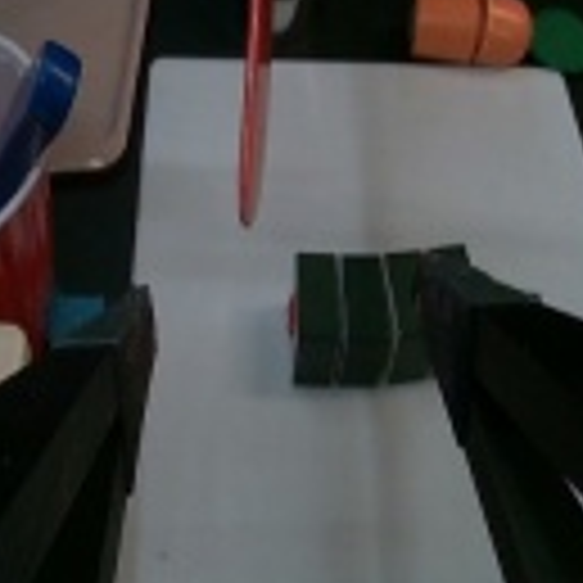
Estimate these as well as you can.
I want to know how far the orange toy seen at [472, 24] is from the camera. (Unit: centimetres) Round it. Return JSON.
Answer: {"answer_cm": 45}
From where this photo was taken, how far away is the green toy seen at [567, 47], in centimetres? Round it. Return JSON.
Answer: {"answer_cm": 48}
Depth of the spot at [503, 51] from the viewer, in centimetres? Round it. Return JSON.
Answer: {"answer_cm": 46}
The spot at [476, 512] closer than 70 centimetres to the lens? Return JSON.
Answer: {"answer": true}
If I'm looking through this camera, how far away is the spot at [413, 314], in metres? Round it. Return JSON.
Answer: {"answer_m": 0.33}
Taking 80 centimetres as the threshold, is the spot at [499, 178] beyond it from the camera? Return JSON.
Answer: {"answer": false}
